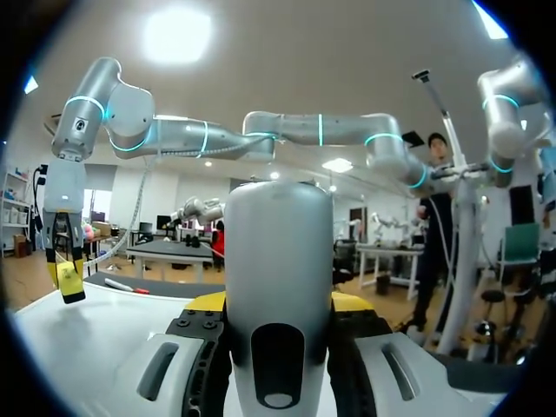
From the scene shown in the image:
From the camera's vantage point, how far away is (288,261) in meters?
0.071

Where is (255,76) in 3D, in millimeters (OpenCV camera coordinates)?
(-304, -1582, 1662)

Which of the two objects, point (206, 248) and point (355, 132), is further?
point (206, 248)

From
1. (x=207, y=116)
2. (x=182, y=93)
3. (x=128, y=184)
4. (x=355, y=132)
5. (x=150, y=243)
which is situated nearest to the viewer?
(x=355, y=132)

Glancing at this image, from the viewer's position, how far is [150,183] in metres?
3.801

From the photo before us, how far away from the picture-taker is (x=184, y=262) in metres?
1.186

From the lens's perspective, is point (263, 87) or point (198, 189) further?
point (198, 189)

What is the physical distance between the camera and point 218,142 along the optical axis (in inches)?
16.75

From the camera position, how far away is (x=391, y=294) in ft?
7.986

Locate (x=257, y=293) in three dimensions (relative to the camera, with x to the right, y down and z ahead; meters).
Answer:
(-0.010, 0.032, 0.069)

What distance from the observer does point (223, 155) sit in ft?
1.514

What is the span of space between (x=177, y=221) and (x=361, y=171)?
4278 mm

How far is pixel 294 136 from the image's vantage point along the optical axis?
0.511 meters

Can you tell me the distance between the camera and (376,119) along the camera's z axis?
435 mm

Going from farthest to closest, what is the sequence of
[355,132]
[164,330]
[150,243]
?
[150,243], [355,132], [164,330]

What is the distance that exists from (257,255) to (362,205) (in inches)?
226.33

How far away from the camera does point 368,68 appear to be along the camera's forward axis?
4.328 ft

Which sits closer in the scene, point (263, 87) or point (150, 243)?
point (150, 243)

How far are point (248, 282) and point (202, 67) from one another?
2.296 meters

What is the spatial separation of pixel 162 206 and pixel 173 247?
10.584 feet

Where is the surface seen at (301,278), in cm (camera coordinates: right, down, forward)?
(0.8, 2.6, 7.1)

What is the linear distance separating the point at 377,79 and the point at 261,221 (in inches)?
91.81

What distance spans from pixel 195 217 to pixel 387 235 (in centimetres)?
363.1
